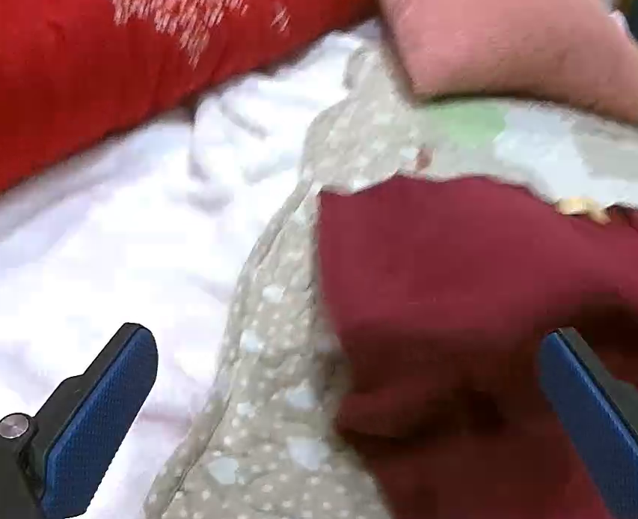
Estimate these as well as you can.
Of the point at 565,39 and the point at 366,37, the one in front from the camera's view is the point at 565,39.
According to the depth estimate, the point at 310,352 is 21.8 cm from the camera.
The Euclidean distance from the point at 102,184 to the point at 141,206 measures 3.8 cm.
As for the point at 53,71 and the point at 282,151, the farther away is the point at 282,151.
